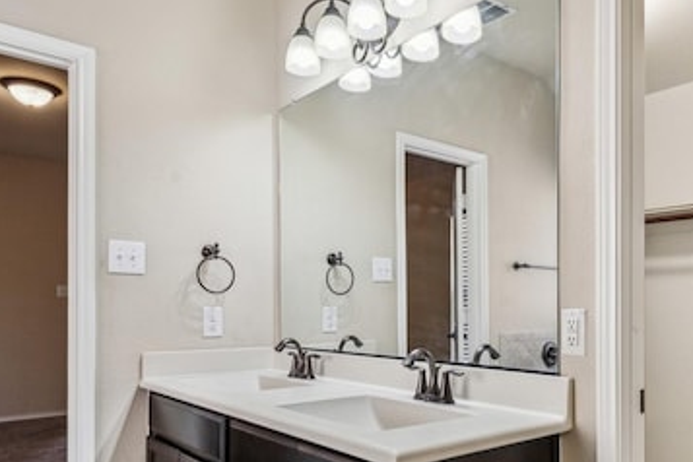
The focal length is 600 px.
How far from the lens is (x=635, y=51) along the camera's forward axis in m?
1.41

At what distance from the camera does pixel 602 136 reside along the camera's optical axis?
1.38 m

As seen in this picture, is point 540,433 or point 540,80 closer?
point 540,433

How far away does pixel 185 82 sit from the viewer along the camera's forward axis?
254 cm

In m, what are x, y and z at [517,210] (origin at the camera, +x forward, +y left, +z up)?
(1.65, -0.49, 0.06)

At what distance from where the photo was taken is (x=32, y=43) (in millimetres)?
2239

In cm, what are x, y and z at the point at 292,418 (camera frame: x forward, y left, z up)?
(143, 13, -45)

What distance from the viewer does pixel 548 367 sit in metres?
1.45

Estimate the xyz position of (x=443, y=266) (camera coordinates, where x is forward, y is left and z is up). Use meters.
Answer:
(1.91, -0.32, -0.12)

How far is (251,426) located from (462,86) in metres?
1.18

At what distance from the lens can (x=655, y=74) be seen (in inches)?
113

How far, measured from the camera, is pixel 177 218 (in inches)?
96.5

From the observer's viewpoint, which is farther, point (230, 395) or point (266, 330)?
point (266, 330)

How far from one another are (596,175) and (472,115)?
1.80 ft

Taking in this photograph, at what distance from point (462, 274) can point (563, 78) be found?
65cm

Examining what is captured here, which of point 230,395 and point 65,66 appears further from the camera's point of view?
point 65,66

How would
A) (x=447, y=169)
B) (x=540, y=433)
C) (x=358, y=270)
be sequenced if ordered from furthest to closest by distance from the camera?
(x=358, y=270) > (x=447, y=169) > (x=540, y=433)

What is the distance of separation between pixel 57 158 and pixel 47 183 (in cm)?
28

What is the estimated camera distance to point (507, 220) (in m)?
1.69

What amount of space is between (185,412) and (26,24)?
140 cm

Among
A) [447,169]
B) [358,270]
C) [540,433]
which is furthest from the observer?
[358,270]

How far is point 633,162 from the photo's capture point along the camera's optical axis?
54.6 inches

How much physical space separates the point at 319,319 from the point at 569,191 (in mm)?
1251
